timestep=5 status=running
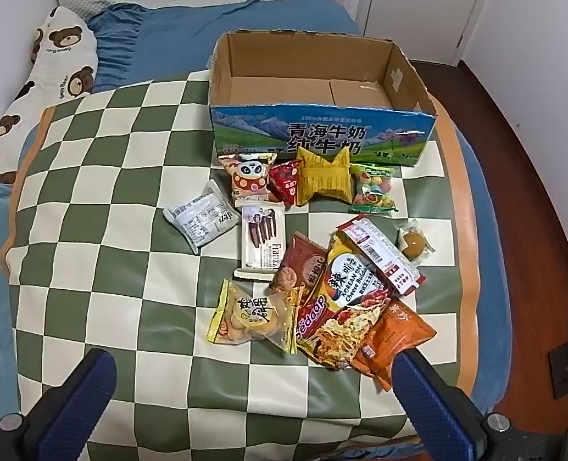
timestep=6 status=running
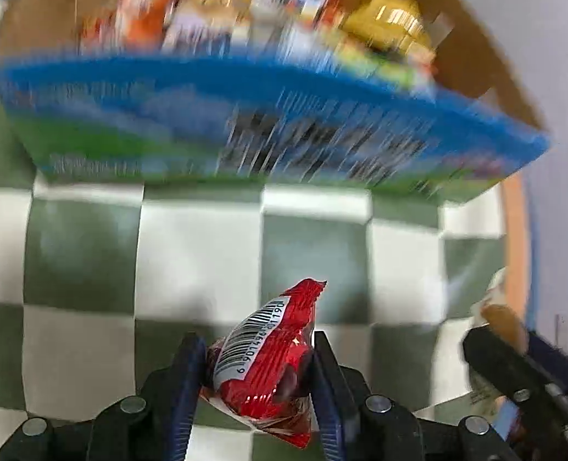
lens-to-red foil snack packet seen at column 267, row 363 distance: 0.092 metres.
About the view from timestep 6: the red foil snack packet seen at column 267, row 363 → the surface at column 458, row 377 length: 0.242 metres.
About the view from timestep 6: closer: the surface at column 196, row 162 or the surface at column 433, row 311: The surface at column 196, row 162.
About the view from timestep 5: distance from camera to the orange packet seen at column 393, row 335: 0.435 metres.
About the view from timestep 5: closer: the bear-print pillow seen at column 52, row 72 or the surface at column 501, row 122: The bear-print pillow seen at column 52, row 72.
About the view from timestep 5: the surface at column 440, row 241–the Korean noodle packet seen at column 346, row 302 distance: 0.197 metres.
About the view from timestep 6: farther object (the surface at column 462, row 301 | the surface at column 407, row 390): The surface at column 462, row 301.
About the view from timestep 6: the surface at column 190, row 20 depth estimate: 0.222 metres.
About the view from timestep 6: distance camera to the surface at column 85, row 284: 0.184 metres.
